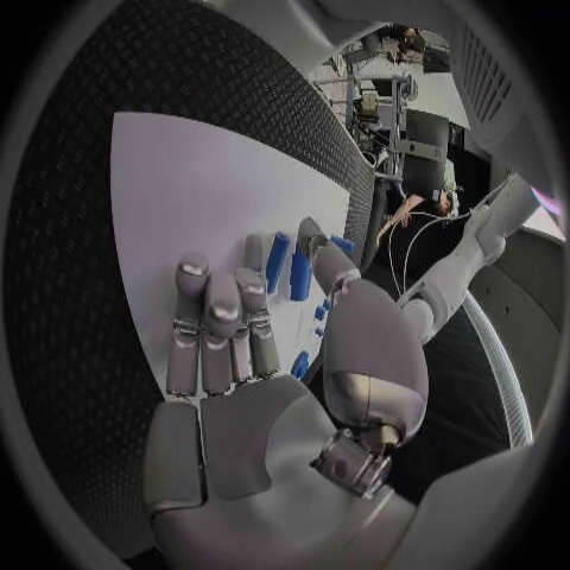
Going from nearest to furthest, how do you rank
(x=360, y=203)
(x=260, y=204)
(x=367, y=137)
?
(x=260, y=204) < (x=360, y=203) < (x=367, y=137)

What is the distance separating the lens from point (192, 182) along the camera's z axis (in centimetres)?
8.8

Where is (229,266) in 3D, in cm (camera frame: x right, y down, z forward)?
(-4.3, -1.2, 13.1)

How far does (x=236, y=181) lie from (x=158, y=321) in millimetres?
104

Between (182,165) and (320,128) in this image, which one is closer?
(182,165)

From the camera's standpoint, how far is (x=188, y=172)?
8.3 cm

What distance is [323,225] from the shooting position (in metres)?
0.24

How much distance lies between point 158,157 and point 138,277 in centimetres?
6.0

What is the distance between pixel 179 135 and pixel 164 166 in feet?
0.06

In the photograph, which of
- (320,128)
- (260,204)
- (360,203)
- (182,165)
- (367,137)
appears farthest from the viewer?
(367,137)

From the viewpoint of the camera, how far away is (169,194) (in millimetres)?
78

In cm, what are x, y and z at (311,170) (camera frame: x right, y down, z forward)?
(4.1, -11.9, 18.5)

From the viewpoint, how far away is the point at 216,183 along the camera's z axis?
3.99 inches

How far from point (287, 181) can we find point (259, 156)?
4.5 centimetres

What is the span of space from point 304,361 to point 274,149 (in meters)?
0.32

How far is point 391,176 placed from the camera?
85.1 cm

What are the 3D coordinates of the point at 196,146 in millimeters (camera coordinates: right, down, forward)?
(-56, -73, 81)

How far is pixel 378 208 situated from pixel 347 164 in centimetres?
114.1

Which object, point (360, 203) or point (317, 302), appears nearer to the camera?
point (317, 302)

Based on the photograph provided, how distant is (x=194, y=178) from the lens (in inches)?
3.45

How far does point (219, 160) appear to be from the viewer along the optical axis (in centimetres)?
9.7

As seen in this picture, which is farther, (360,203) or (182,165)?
(360,203)

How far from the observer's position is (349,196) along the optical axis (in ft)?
1.09
